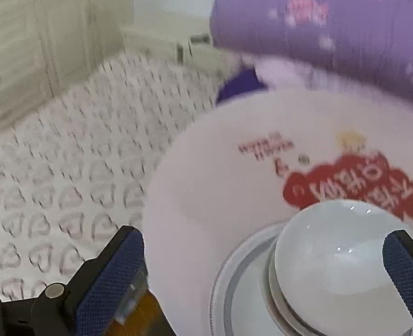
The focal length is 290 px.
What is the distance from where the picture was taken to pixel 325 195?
1.355 ft

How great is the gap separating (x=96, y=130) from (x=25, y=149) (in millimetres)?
338

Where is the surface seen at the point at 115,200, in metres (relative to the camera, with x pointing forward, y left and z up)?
(0.950, 0.303, -0.108)

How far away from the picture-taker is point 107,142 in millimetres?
1128

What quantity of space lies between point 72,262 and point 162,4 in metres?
1.657

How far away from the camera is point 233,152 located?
1.560ft

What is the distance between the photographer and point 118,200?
949 mm

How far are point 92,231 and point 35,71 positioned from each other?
3.592 feet

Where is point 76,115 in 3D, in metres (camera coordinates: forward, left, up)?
(1.244, 0.598, 0.221)

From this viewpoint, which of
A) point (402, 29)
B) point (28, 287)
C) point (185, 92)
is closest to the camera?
point (402, 29)

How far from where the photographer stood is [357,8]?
560mm

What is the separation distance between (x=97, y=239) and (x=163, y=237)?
0.581m

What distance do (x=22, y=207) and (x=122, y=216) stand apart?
38.9 cm

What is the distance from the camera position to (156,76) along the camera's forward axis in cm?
143.9

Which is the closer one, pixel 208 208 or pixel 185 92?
pixel 208 208

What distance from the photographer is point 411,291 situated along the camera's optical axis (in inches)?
2.86

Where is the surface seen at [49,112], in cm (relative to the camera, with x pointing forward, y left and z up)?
(126.2, 76.8, 24.3)

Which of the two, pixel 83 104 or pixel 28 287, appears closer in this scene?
pixel 28 287

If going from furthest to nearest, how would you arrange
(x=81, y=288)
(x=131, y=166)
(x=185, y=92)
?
(x=185, y=92) > (x=131, y=166) > (x=81, y=288)

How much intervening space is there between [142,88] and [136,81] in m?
0.086

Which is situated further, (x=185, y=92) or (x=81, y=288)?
(x=185, y=92)

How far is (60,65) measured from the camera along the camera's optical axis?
1550 millimetres

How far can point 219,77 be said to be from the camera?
1.432 m
